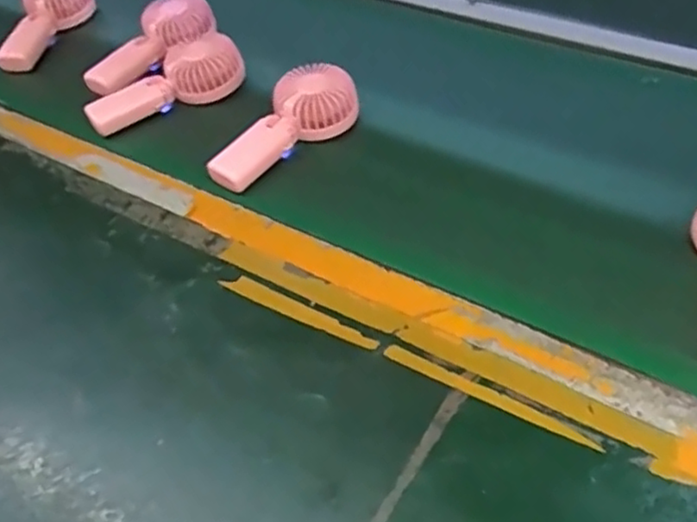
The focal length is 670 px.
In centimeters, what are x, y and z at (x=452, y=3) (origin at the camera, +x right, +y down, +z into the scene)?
(13.0, -32.2, 84.3)

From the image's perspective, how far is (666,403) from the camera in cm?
47.2

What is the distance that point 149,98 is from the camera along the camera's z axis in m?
0.737

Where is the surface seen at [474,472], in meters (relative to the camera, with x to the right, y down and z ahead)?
(0.085, 0.143, 0.447)

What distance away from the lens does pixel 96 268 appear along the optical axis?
0.592 meters

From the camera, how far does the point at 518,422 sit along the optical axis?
0.469m

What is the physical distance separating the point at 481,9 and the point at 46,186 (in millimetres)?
565

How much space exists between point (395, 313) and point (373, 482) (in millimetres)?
142

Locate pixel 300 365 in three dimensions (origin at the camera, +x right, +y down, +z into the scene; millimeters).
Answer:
(-37, 81, 514)

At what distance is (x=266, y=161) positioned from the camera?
26.30 inches

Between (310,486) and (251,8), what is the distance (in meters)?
0.605

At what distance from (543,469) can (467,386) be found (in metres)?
0.078

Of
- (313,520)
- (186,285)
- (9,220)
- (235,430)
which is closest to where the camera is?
(313,520)

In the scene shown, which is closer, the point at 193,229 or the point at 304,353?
the point at 304,353

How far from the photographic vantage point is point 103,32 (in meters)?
0.909

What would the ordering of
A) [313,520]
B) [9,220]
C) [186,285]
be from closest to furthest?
[313,520] < [186,285] < [9,220]

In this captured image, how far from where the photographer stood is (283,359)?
0.518 metres

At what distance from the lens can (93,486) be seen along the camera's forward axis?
459mm

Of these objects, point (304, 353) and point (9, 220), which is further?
point (9, 220)

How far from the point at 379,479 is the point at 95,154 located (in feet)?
1.505

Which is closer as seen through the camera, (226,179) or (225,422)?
(225,422)

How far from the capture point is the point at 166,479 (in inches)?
18.03

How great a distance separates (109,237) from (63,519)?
0.868ft
